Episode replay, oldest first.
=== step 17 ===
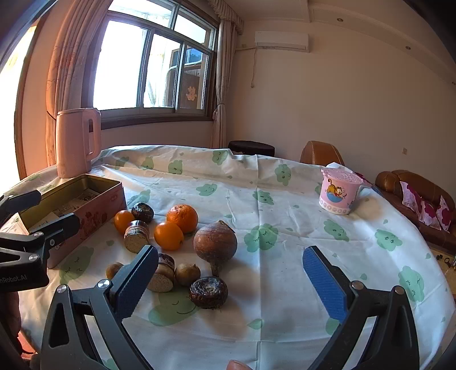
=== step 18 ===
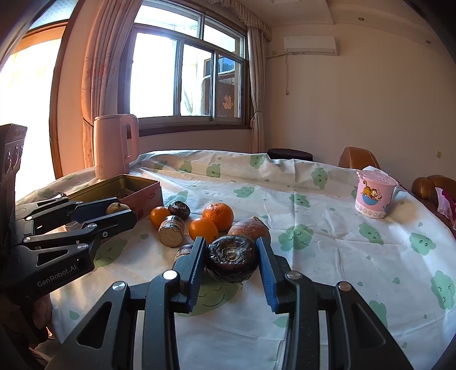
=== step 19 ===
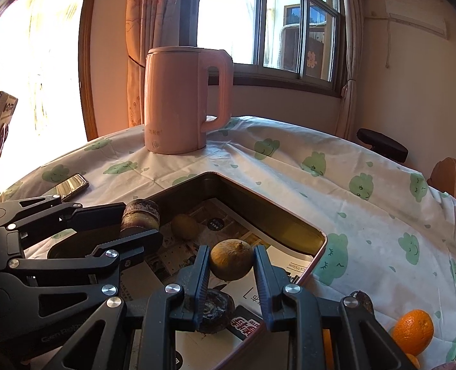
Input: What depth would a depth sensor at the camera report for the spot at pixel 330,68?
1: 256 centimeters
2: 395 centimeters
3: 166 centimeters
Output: 3: 166 centimeters
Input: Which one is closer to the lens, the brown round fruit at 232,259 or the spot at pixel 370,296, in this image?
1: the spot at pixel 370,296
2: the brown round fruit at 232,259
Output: 2: the brown round fruit at 232,259
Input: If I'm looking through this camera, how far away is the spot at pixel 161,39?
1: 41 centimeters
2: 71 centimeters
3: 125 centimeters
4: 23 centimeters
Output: 2: 71 centimeters
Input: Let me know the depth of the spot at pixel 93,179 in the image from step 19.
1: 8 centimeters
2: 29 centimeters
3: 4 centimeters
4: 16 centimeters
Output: 2: 29 centimeters
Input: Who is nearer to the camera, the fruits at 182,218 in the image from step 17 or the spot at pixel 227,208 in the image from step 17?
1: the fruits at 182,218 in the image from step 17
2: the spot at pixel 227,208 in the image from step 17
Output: 1: the fruits at 182,218 in the image from step 17
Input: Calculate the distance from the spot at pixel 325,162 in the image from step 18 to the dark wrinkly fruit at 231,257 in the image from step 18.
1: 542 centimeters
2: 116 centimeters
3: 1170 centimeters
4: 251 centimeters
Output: 4: 251 centimeters
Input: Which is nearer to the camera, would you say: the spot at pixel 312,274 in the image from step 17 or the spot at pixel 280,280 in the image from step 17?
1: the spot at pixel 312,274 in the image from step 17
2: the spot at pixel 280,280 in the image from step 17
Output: 1: the spot at pixel 312,274 in the image from step 17
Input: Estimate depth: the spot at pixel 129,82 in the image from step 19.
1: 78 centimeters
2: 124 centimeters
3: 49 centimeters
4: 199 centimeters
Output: 1: 78 centimeters
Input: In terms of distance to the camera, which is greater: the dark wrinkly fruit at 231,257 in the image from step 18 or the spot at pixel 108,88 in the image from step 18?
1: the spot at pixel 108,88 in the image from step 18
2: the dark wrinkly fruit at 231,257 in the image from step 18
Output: 1: the spot at pixel 108,88 in the image from step 18
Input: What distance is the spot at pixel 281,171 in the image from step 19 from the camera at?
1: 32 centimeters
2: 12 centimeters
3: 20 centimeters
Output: 1: 32 centimeters
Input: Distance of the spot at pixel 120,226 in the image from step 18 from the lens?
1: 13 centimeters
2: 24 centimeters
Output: 1: 13 centimeters
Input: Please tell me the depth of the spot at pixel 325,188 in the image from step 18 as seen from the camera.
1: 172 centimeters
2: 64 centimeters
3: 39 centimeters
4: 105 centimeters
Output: 3: 39 centimeters
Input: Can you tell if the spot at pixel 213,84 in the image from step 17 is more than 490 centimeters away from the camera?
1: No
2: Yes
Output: 1: No
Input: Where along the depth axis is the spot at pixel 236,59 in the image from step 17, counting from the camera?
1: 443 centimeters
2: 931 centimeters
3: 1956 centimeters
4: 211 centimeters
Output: 4: 211 centimeters
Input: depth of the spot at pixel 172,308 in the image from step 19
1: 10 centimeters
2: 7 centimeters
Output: 2: 7 centimeters
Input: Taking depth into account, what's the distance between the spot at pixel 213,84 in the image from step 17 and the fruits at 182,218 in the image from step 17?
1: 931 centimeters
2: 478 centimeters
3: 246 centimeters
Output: 3: 246 centimeters
